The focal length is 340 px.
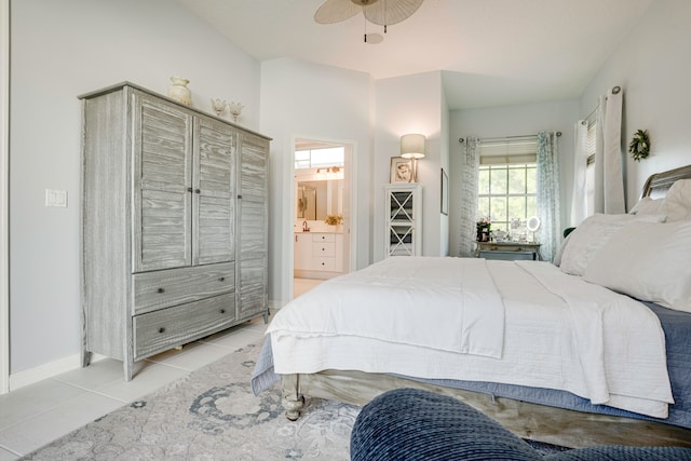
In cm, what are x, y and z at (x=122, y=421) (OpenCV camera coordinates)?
(-107, 92, 164)

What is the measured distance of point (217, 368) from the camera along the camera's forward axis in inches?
88.6

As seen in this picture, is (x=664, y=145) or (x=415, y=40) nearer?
(x=664, y=145)

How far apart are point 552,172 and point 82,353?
18.6ft

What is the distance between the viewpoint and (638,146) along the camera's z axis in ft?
9.71

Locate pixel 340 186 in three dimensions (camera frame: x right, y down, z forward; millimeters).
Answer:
(-96, -872, 6746)

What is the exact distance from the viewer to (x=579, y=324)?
1.21m

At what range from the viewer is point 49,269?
214 cm

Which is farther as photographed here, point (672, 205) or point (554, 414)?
point (672, 205)

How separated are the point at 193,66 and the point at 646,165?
4.11m

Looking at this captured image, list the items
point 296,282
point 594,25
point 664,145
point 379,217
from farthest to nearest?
point 296,282
point 379,217
point 594,25
point 664,145

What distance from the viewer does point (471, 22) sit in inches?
122

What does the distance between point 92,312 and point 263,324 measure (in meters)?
1.43

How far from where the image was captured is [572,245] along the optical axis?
2.30 meters

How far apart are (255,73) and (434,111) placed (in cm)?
219

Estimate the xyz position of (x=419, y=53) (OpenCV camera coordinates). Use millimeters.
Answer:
(796, -1906, 3686)

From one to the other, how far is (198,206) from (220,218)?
0.26 m

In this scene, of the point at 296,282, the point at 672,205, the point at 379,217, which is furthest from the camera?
the point at 296,282

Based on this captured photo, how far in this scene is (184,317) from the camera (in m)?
2.48

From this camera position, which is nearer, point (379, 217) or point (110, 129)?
point (110, 129)

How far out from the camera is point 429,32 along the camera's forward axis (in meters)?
3.28

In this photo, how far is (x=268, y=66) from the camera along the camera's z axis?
4.09 m

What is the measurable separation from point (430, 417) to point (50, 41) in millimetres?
2943
